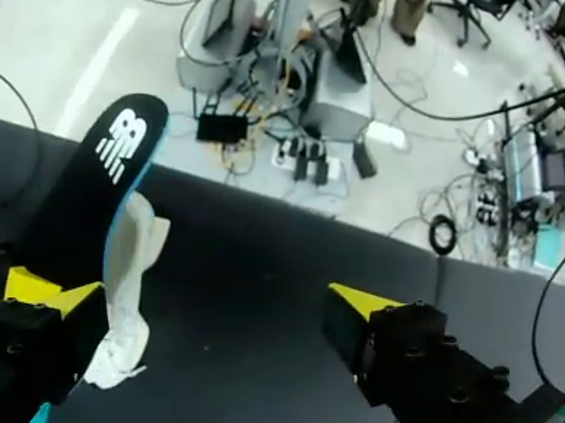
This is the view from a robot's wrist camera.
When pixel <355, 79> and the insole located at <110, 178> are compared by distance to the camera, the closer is the insole located at <110, 178>.
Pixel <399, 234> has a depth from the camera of 1358 millimetres.
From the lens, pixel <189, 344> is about 410 millimetres away.
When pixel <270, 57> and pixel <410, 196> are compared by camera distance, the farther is pixel <410, 196>.
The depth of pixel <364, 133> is 1414 millimetres.
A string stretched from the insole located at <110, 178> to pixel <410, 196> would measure 1435 millimetres.
